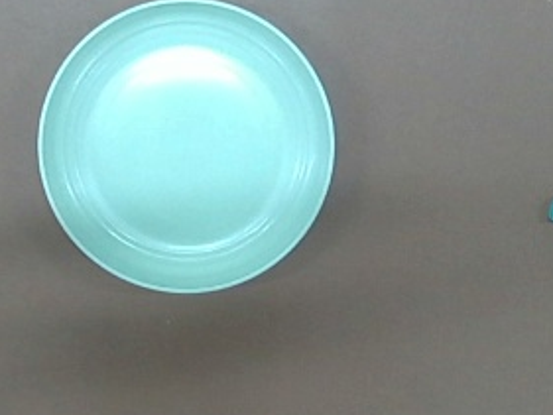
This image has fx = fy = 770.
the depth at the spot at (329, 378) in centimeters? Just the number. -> 57.0
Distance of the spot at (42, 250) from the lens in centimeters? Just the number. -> 52.7
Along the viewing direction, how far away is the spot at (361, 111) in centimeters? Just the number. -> 53.9
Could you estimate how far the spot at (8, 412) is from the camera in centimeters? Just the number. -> 54.4
